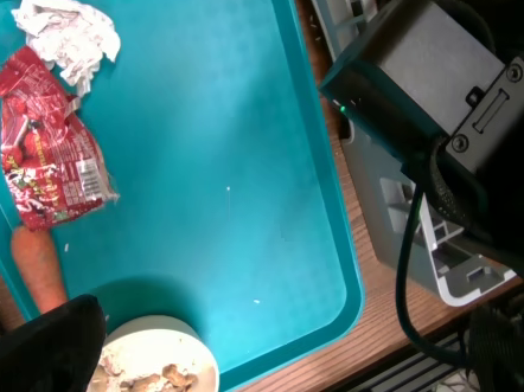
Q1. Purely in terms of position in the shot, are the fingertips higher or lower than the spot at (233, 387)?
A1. higher

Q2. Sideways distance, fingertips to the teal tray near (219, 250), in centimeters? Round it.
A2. left by 7 centimeters

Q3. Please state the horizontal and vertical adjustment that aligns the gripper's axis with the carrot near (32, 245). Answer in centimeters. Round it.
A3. left by 20 centimeters, down by 11 centimeters

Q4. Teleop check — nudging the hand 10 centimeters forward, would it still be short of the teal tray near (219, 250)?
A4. yes

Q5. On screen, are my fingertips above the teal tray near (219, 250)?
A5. no

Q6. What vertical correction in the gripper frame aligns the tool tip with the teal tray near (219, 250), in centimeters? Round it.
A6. down by 16 centimeters

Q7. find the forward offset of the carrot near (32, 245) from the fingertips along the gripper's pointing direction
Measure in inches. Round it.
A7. 7 inches

